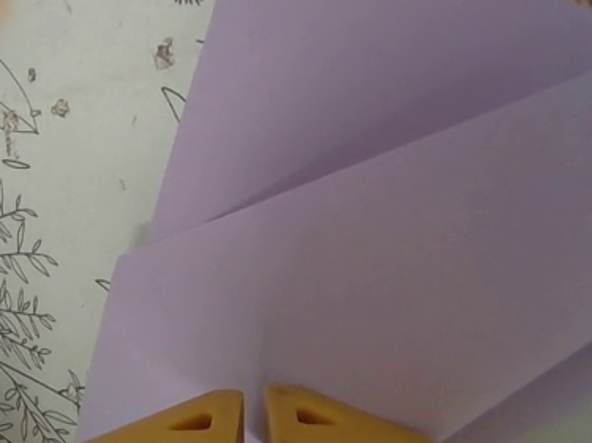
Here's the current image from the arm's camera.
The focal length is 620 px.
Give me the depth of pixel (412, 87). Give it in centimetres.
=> Approximately 7.7 centimetres
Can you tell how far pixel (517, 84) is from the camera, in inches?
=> Approximately 2.8 inches
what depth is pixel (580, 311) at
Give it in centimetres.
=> Approximately 7.2 centimetres
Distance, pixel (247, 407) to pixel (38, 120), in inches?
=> Approximately 2.6 inches
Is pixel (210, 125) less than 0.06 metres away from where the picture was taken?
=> Nope
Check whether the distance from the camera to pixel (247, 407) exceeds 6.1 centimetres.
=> Yep
